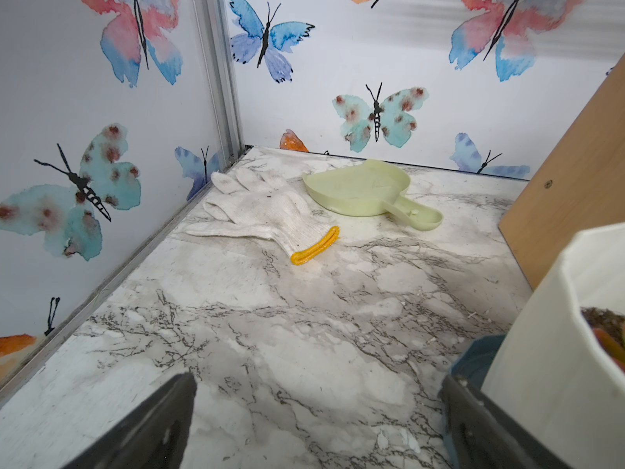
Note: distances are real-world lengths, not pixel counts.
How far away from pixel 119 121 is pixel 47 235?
0.444 feet

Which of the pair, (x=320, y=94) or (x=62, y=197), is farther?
(x=320, y=94)

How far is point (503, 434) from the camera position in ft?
0.202

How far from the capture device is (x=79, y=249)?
0.925 feet

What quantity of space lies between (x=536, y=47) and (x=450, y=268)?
33.5 cm

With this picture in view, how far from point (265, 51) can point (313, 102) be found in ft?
0.344

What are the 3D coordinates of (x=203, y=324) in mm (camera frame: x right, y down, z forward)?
(-91, 71, 221)

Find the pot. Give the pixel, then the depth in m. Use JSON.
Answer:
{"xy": [572, 309], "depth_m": 0.087}

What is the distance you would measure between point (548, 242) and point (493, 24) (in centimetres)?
29.7

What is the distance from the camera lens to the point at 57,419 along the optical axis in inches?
6.71

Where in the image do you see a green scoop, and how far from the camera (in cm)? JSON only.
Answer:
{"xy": [361, 188], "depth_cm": 37.8}

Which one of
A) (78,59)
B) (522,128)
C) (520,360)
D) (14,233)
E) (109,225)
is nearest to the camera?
(520,360)

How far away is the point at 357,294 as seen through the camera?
0.248m

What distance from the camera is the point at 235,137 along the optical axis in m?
0.498

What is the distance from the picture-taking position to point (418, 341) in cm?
21.5

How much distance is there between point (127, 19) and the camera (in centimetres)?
29.7

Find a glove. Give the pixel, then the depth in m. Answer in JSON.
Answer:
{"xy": [264, 212], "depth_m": 0.309}

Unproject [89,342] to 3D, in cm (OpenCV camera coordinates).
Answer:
(-17.5, 7.9, 20.8)

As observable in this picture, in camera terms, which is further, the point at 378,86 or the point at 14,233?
the point at 378,86

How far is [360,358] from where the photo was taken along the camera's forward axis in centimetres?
20.3
